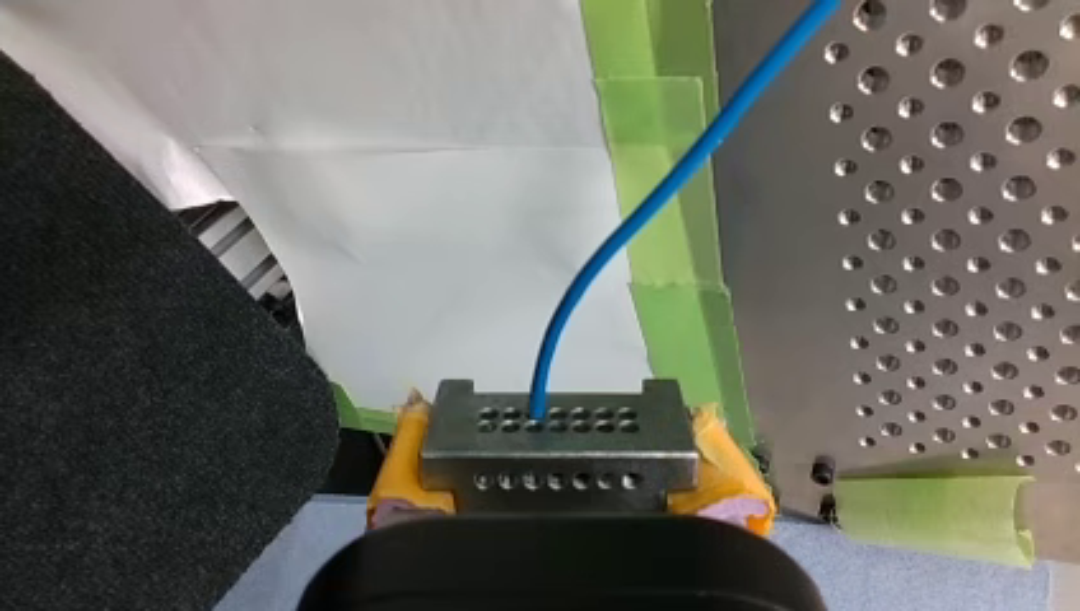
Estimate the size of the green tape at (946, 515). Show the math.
True size ≈ 7.4 cm
Edges: (839, 521), (1015, 521)
Apparent size = 1015 - 839 = 176 px
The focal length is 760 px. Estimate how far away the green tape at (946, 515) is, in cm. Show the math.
Depth = focal length × true size / apparent size = 760 × 7.4 / 176 = 32.0 cm
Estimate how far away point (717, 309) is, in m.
0.322
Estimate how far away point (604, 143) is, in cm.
28.9
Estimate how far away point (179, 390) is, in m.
0.451
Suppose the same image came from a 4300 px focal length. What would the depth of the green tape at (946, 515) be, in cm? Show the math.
Depth = focal length × true size / apparent size = 4300 × 7.4 / 176 = 180.8 cm
